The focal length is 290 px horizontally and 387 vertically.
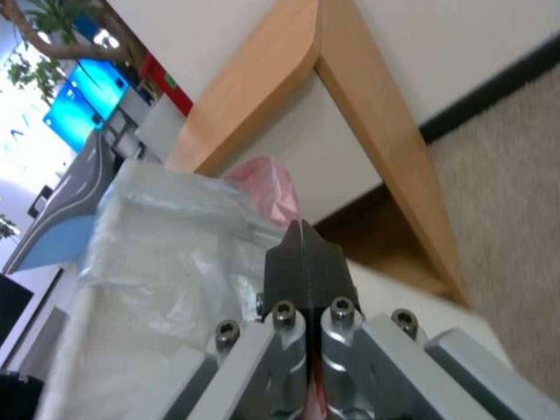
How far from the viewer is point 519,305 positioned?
1.537ft

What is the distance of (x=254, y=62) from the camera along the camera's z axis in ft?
1.52

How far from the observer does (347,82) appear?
0.34 metres

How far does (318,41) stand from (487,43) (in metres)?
0.52

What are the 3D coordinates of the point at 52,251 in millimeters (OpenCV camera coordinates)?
(-3508, 478, 4485)

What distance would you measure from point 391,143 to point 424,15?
0.31 metres

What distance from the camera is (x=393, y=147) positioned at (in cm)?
42.1

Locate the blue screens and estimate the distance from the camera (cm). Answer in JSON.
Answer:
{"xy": [88, 102], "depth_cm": 508.7}

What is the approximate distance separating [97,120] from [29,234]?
5.854ft

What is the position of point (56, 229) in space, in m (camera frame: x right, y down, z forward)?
(-3.434, 0.226, 4.474)

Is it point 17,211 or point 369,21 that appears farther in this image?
point 17,211

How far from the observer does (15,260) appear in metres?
4.23

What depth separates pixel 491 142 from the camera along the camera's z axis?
639 millimetres

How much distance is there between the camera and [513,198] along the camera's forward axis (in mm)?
555

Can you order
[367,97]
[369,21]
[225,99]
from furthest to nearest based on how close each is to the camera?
[369,21] > [225,99] > [367,97]

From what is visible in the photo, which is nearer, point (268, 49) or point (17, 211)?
point (268, 49)

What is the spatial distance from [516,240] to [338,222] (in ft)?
1.15

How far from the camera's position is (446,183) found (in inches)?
26.35
